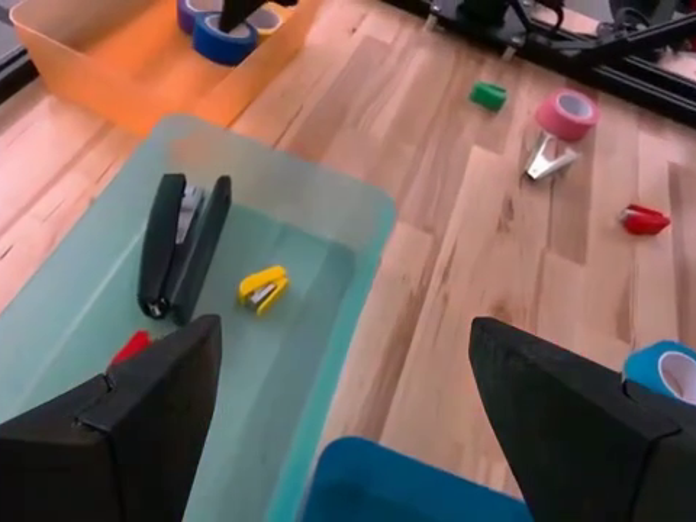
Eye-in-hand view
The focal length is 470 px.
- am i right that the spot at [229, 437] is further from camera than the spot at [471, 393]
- No
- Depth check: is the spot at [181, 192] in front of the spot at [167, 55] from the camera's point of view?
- Yes
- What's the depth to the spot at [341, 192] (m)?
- 0.367 m
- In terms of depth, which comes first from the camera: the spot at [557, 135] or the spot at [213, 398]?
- The spot at [213, 398]
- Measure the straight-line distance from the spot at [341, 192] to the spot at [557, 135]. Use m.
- 0.329 m
